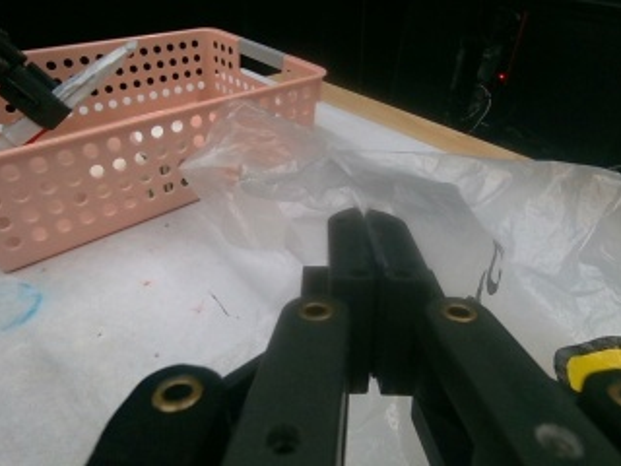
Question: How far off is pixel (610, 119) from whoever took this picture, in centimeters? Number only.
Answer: 142.5

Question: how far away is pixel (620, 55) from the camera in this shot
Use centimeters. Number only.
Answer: 136.0

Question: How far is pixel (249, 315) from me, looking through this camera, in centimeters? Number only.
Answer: 25.3

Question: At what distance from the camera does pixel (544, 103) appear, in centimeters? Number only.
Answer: 165.9

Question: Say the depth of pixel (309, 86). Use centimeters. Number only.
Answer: 36.1

